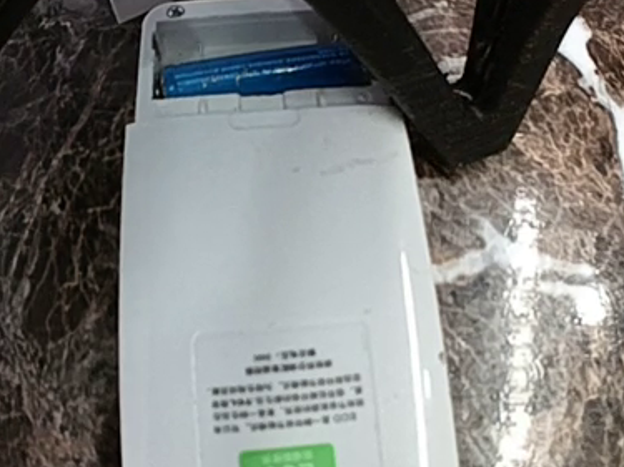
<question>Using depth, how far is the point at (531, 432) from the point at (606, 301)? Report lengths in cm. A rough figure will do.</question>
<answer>Roughly 3cm in a straight line.</answer>
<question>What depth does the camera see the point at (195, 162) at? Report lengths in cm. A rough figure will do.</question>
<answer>I'd say 10cm.</answer>
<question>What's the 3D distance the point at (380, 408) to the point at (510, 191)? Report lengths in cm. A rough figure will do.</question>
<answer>Straight line: 6cm.</answer>
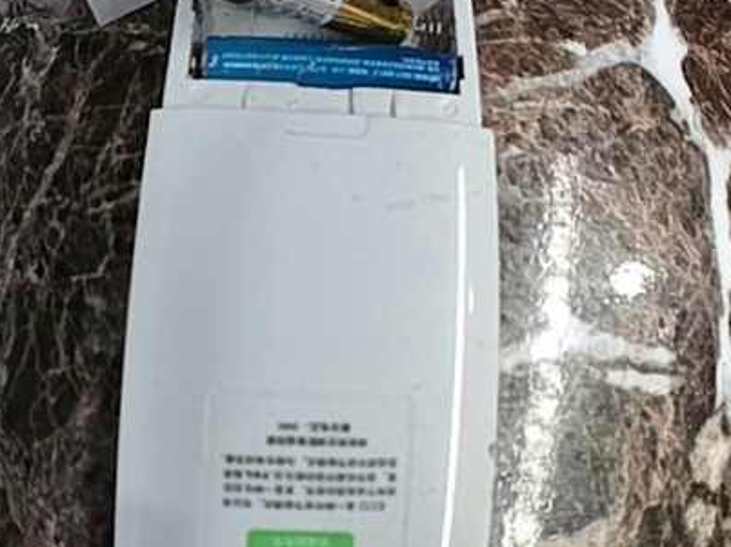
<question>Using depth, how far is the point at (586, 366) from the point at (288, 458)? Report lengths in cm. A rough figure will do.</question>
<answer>Roughly 6cm in a straight line.</answer>
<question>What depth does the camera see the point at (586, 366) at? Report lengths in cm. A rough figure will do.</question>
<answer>I'd say 11cm.</answer>
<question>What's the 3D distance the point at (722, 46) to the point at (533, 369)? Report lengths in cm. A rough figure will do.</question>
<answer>Straight line: 9cm.</answer>
